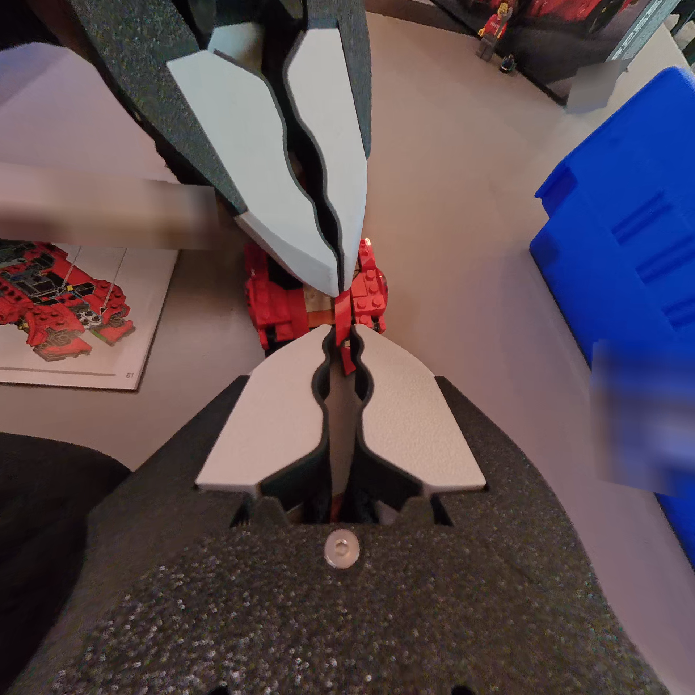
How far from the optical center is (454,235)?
20.5cm

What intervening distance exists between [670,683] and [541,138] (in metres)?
0.36

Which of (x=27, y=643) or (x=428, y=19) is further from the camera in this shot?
(x=428, y=19)

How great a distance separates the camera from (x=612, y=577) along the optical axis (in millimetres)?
139

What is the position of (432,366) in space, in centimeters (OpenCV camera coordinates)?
(4.8, 1.1, 16.7)

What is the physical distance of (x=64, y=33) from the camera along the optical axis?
0.10m

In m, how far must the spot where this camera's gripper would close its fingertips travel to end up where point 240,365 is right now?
0.06

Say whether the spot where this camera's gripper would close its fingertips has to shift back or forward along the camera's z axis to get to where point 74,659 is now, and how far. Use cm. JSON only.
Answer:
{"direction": "back", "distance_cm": 10.5}

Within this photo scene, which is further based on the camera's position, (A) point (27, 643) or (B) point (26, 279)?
(B) point (26, 279)

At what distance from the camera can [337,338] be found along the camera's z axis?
0.14 m

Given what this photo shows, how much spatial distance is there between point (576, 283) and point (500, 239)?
0.06 meters

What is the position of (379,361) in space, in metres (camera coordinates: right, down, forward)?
(0.011, 0.005, 0.101)

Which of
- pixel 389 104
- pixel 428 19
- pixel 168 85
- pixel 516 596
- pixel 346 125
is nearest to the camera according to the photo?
pixel 516 596

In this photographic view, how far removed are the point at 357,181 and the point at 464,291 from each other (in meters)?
0.10

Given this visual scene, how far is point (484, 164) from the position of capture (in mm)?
237

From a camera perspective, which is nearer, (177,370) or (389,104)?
(177,370)

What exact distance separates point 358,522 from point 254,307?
113 millimetres

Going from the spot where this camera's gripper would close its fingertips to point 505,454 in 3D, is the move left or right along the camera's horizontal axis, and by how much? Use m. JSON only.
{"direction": "right", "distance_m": 0.039}

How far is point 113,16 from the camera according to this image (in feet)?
0.24

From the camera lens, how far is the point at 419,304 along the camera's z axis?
0.593 feet

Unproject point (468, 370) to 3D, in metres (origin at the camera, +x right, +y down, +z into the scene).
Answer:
(0.070, 0.014, 0.169)

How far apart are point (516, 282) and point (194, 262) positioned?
20.5 centimetres

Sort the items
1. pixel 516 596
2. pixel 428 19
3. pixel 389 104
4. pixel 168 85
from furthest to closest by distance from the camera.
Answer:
pixel 428 19 → pixel 389 104 → pixel 168 85 → pixel 516 596

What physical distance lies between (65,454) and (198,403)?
0.170 feet

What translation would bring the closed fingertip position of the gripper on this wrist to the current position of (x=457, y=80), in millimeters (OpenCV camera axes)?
(106, -243, 132)

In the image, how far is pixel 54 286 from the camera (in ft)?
0.50

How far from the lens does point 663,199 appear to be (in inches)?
4.98
